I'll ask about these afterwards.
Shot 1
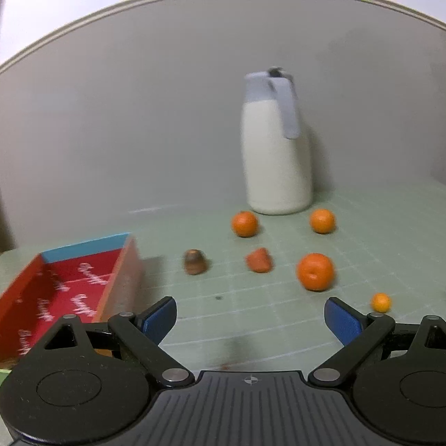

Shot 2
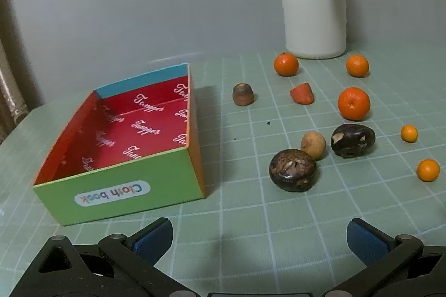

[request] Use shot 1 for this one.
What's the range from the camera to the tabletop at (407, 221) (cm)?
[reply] 39.1 centimeters, roughly.
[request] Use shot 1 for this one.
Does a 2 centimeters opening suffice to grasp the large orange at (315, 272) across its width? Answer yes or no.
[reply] no
